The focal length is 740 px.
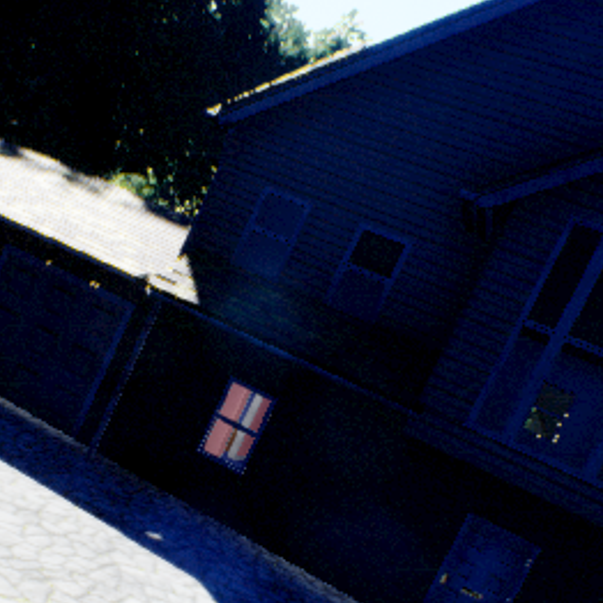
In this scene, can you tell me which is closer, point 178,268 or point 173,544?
point 173,544

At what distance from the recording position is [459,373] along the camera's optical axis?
38.5 ft

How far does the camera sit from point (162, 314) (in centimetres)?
1448

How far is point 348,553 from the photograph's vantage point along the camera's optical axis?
12.6 metres

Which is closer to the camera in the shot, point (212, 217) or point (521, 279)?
point (521, 279)

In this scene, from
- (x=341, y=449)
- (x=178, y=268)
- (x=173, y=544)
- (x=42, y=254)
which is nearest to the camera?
(x=173, y=544)

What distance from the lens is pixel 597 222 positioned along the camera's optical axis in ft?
38.6

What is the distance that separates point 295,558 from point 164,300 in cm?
517

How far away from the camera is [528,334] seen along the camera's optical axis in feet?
73.6

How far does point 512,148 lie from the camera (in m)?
13.5

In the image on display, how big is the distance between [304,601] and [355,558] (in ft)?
6.37

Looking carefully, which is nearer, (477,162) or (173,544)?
(173,544)

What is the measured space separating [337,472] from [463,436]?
8.37 feet

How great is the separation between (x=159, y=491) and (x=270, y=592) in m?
3.83

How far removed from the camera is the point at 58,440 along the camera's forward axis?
13.6 m

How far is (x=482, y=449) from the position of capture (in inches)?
448

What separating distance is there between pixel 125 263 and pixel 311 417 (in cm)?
451

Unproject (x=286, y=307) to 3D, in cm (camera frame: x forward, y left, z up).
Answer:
(1339, 31, -18)

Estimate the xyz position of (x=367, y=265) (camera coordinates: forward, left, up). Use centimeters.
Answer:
(2396, -195, 94)

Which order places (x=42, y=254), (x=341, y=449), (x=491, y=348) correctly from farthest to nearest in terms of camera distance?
1. (x=42, y=254)
2. (x=341, y=449)
3. (x=491, y=348)

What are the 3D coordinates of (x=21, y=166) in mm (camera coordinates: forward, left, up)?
(19550, 7386, 3419)

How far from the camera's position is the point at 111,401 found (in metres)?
13.1

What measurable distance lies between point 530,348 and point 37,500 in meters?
16.4
